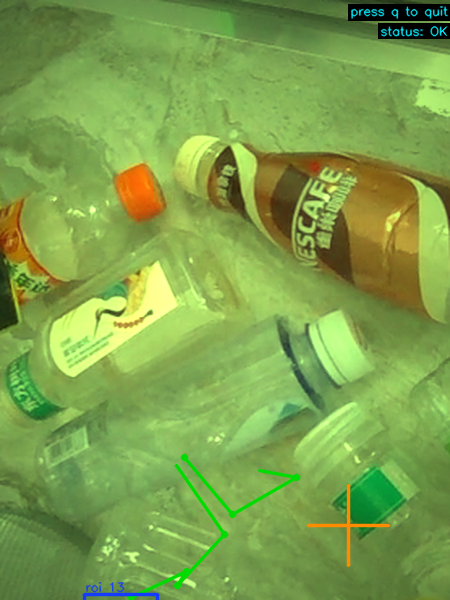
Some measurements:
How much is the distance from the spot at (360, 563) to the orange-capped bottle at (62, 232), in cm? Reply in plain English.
Around 23.2cm.
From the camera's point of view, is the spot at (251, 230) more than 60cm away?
No
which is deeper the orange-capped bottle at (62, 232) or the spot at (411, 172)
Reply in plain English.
The orange-capped bottle at (62, 232) is further away.
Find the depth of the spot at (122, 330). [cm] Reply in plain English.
Looks like 31.2cm.
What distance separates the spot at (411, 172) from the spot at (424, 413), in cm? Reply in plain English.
Around 10.1cm, point to point.
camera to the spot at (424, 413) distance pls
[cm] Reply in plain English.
Roughly 26.5cm.
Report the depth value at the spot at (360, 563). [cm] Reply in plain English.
31.2cm.
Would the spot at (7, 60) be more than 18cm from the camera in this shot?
Yes
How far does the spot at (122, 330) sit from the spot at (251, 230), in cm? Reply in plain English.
About 9.5cm, straight-line.
